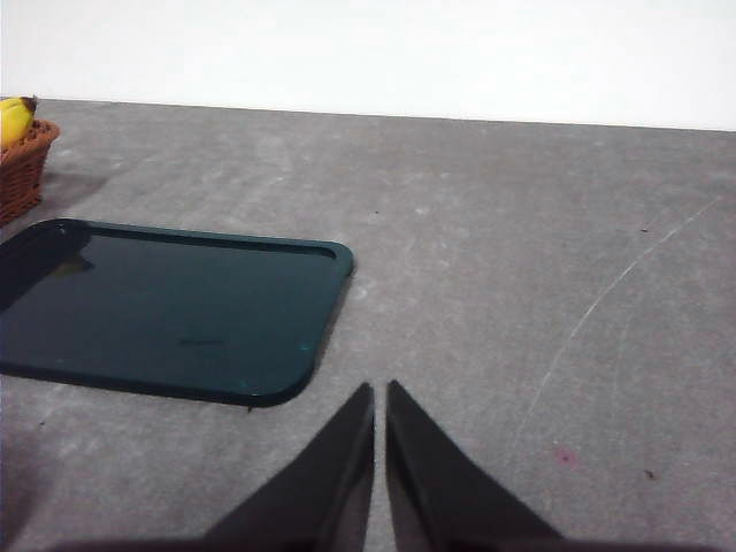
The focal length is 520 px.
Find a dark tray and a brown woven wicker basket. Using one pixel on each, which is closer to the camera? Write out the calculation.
Dark tray: at (175, 313), depth ≈ 33.6 cm
Brown woven wicker basket: at (21, 161), depth ≈ 43.0 cm
Comparison: 33.6 < 43.0
Closer: dark tray
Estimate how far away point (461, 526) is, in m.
0.07
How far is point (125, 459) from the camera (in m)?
0.25
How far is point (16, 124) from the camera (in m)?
0.43
